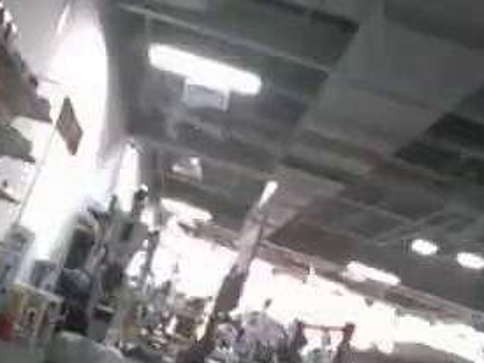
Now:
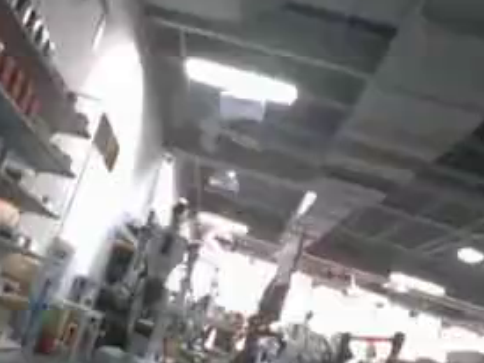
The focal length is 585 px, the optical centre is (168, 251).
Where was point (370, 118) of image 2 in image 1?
[331, 111]
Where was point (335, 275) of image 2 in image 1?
[294, 264]
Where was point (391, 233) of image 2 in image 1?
[349, 223]
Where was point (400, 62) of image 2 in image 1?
[360, 57]
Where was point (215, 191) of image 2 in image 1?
[178, 177]
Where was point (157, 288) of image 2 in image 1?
[117, 274]
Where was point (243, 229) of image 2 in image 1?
[206, 216]
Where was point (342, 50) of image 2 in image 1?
[305, 42]
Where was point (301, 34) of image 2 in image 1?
[266, 25]
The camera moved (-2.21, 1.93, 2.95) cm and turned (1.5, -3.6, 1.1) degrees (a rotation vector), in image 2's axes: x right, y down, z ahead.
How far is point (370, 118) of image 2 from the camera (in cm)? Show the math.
Match in image 1: (331, 111)
Lens distortion: small
Without the rotation = (331, 111) rotated by (-1.5, 3.6, -1.1) degrees = (368, 121)
Parallax in y = 121 - 118 = 3 px, too small to triangulate
Estimated depth: about 599.5 cm
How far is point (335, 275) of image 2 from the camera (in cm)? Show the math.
Match in image 1: (294, 264)
Lens distortion: small
Without the rotation = (294, 264) rotated by (-1.5, 3.6, -1.1) degrees = (334, 277)
Parallax in y = 277 - 275 = 2 px, too small to triangulate
Estimated depth: about 908.1 cm
